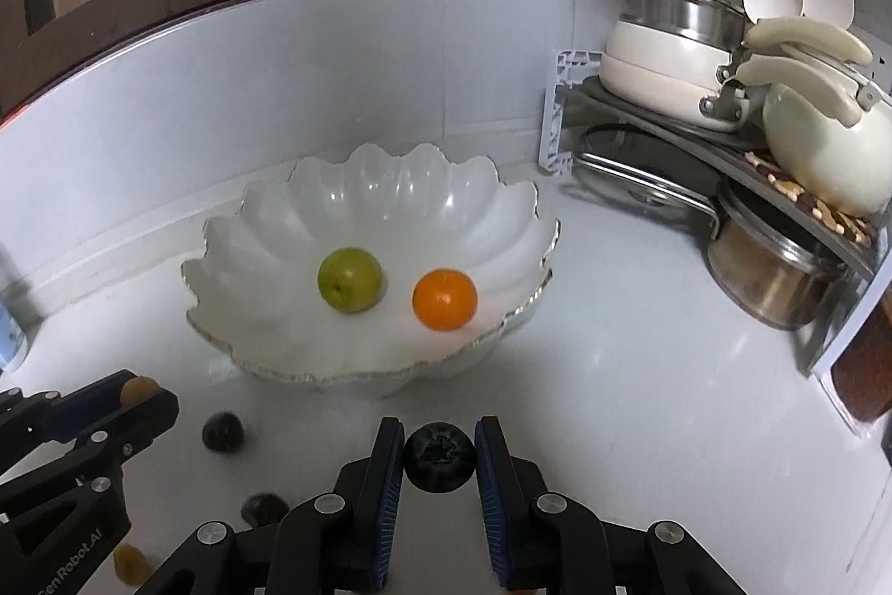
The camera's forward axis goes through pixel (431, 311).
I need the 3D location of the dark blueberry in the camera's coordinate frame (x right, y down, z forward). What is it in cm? (0.0, 3.9, 10.7)
